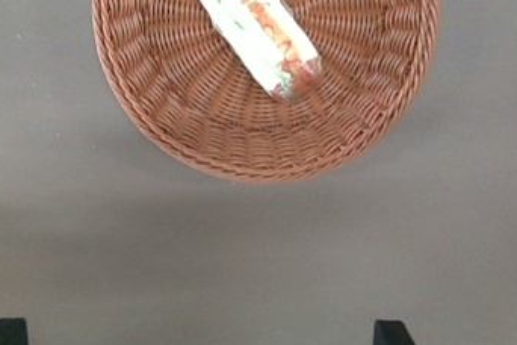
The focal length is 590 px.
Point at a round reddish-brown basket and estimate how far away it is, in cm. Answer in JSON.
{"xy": [170, 74], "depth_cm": 55.0}
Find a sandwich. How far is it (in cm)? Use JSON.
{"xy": [254, 21], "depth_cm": 45.6}
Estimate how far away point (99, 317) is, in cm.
62.5
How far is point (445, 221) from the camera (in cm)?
60.0
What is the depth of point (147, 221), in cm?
59.9
